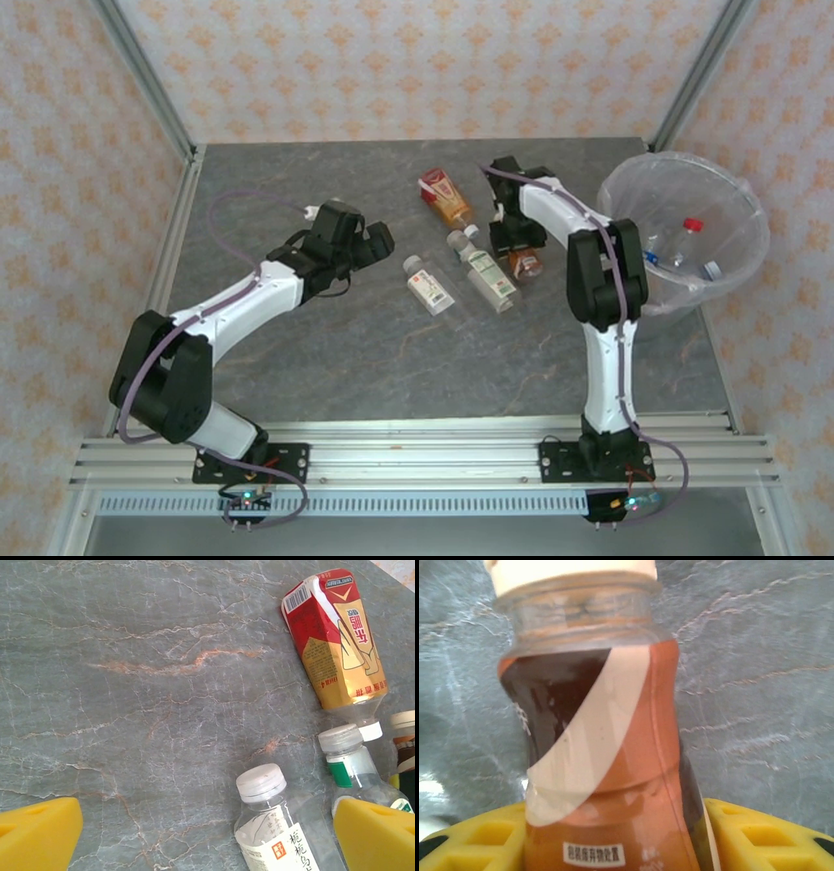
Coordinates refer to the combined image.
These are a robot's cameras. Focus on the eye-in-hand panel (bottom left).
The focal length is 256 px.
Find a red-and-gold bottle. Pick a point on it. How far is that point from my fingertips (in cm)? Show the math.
Where the fingertips would meet: pixel (207, 810), depth ~ 9.4 cm
Red-and-gold bottle: pixel (337, 638), depth ~ 25.1 cm
Forward = object depth - fingertip depth = 25.1 - 9.4 = 15.7 cm
Right of the fingertips ~ 13.1 cm
Down from the fingertips ~ -11.2 cm
Straight-line distance = sqrt(forward**2 + right**2 + down**2) = sqrt(15.7**2 + 13.1**2 + (-11.2)**2) = 23.3 cm
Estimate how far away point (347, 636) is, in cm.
25.0
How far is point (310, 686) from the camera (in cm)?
30.1
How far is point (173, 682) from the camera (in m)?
0.228
